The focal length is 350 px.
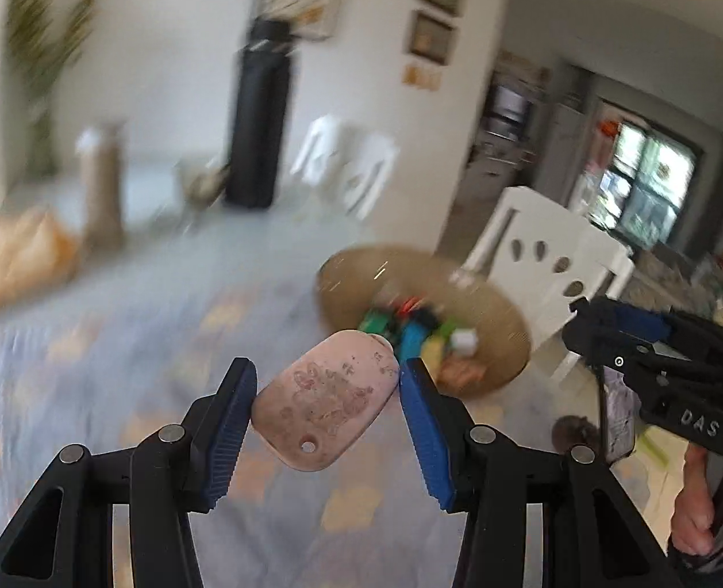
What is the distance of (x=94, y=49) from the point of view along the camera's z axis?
20.72 inches

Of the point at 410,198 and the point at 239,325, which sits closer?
the point at 239,325

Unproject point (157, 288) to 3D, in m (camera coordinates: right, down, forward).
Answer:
(-0.253, -0.005, 0.390)

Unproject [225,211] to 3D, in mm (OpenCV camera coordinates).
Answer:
(-257, -156, 624)

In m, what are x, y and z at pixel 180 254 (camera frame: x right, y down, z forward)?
(-0.265, -0.057, 0.468)

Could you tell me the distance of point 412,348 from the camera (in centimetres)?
36.8

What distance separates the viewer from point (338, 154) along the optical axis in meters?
0.894

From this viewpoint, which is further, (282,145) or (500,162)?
(500,162)

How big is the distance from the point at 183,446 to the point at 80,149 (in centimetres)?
47.2

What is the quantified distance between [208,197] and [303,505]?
55.3 cm

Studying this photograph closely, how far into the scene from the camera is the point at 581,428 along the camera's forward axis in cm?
33.4

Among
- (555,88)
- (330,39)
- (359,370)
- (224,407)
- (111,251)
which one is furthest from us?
(555,88)

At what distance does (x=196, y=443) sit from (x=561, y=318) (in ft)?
2.493

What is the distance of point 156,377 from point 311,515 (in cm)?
18.9

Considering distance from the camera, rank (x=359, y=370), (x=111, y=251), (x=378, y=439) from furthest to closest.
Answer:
(x=111, y=251)
(x=378, y=439)
(x=359, y=370)

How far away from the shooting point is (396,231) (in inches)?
64.29

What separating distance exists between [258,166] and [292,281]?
0.252m

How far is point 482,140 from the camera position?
357.2 cm

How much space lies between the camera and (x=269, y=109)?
52.9 centimetres

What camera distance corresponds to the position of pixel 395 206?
5.030ft

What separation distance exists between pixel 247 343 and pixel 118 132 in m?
0.329

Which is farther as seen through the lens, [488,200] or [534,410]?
[488,200]

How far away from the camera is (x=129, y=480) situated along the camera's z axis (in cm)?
6.0
